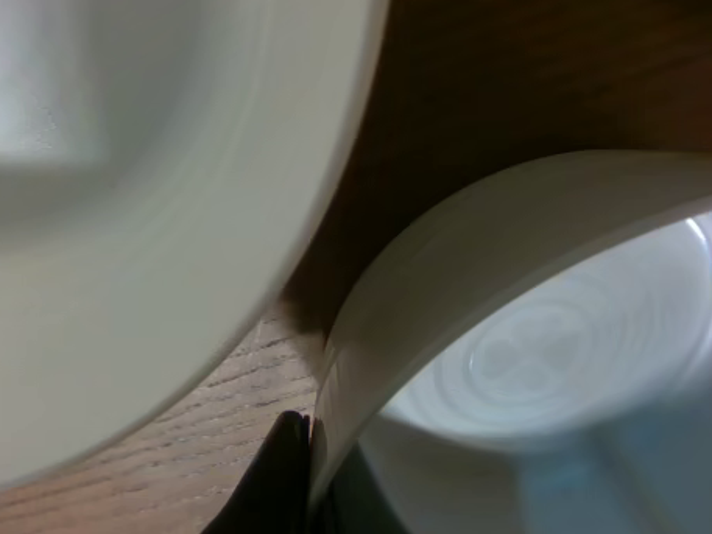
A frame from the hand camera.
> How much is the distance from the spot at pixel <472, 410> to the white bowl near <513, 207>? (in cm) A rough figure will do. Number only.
6
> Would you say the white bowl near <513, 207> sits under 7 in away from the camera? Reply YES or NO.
YES
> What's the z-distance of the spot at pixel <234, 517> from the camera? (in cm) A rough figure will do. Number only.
6
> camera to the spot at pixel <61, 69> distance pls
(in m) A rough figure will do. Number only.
0.08
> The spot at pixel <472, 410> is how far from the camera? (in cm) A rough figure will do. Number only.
12
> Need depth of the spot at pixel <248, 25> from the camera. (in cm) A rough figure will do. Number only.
8
